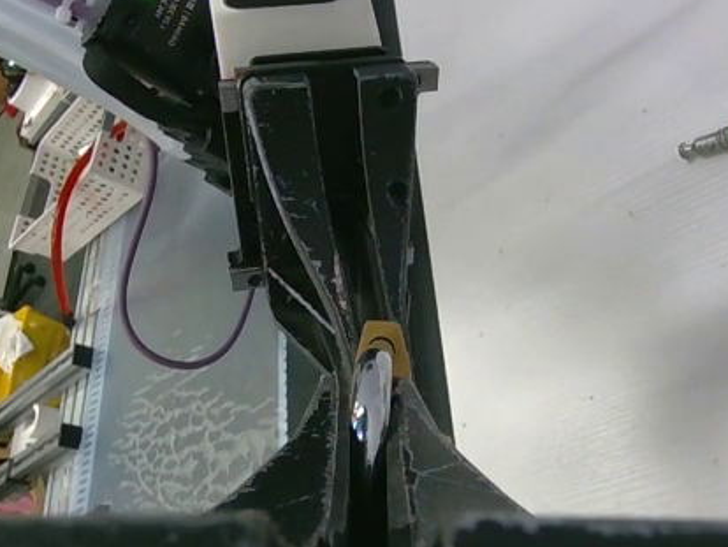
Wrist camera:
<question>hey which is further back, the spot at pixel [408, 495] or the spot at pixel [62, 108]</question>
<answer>the spot at pixel [62, 108]</answer>
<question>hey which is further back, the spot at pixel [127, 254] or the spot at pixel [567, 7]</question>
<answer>the spot at pixel [127, 254]</answer>
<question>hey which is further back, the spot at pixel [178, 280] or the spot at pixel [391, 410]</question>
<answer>the spot at pixel [178, 280]</answer>
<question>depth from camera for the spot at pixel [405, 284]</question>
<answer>9.5 inches</answer>
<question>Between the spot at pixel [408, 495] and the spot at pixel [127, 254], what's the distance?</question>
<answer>35.4 inches</answer>
